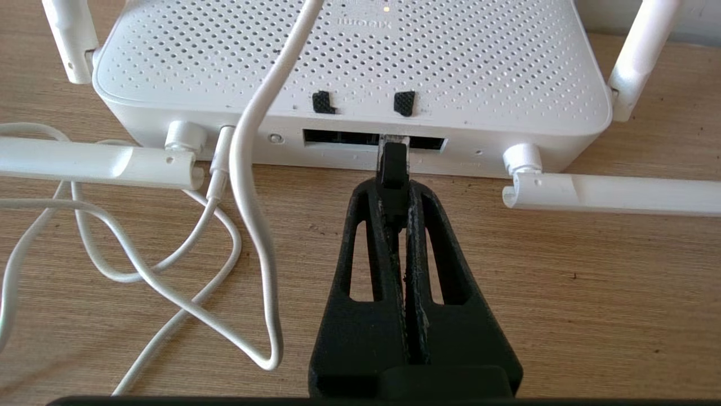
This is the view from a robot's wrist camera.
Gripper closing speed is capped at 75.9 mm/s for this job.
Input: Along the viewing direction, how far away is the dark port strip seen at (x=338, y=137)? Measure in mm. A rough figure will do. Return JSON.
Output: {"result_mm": 148}
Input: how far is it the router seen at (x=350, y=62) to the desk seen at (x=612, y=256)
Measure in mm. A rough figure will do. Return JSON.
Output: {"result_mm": 133}
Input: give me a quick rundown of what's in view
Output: A white router with several antennas sits on a wood-grain surface, with white cables looping around on the left. A black gripper reaches in from the bottom, with its tip up at the slot on the router's near side.
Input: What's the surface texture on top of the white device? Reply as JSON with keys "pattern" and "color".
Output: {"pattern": "rows of small dots or perforations", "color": "white"}
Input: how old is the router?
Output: Can't tell its age from a photo.
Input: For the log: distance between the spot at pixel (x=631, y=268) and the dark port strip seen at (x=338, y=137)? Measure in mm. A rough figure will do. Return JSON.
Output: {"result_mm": 129}
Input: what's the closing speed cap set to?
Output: 75.9 mm/s
